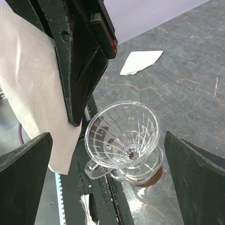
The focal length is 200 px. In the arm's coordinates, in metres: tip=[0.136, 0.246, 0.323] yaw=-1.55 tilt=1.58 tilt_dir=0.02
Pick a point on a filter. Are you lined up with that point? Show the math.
Filter: pixel (29, 89)
Going straight down, the gripper lands at: (162, 222)
Offset right in the picture ≈ -0.045 m
Offset up in the picture ≈ 0.024 m
Picture right, in the arm's axes = (cos(yaw), sin(yaw)) = (cos(-1.55), sin(-1.55)) = (0.021, -1.000)
Picture up, in the arm's axes = (-sin(yaw), cos(yaw)) = (1.000, 0.021)
Move = offset right × picture right + offset up × picture up = -0.045 × (0.021, -1.000) + 0.024 × (1.000, 0.021) = (0.023, 0.046) m
Goal = tip + move = (0.136, 0.246) + (0.023, 0.046) = (0.159, 0.292) m
Length of the move = √(0.023² + 0.046²) = 0.051 m
Lined up (within 0.02 m)? 0.051 ≥ 0.02, so no
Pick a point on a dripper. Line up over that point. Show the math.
Dripper: pixel (108, 141)
Going straight down, the gripper lands at: (162, 222)
Offset right in the picture ≈ -0.047 m
Offset up in the picture ≈ 0.087 m
Picture right, in the arm's axes = (cos(yaw), sin(yaw)) = (cos(-1.55), sin(-1.55)) = (0.021, -1.000)
Picture up, in the arm's axes = (-sin(yaw), cos(yaw)) = (1.000, 0.021)
Move = offset right × picture right + offset up × picture up = -0.047 × (0.021, -1.000) + 0.087 × (1.000, 0.021) = (0.086, 0.049) m
Goal = tip + move = (0.136, 0.246) + (0.086, 0.049) = (0.222, 0.295) m
Length of the move = √(0.086² + 0.049²) = 0.099 m
Lined up to begin with (within 0.02 m)? 0.099 ≥ 0.02, so no
